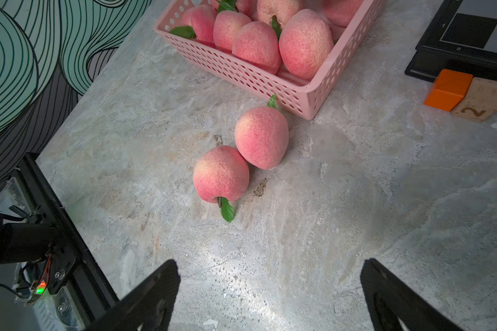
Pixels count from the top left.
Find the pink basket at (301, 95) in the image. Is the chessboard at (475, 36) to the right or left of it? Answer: right
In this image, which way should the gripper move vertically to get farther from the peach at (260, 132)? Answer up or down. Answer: down
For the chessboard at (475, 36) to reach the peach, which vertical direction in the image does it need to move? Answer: down
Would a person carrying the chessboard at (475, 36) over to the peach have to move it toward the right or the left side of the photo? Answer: left
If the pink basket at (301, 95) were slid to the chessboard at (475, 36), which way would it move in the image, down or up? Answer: up
